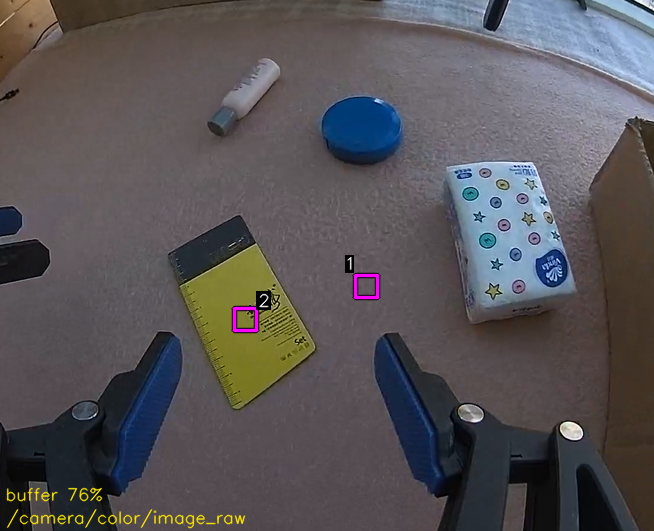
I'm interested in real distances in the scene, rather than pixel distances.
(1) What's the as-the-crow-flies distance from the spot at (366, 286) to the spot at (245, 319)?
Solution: The real-world distance between the spot at (366, 286) and the spot at (245, 319) is approximately 6.3 centimeters.
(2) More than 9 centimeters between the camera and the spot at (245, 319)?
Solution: yes
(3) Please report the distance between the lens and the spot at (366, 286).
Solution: In camera coordinates, the spot at (366, 286) has a depth of 18.5 centimeters.
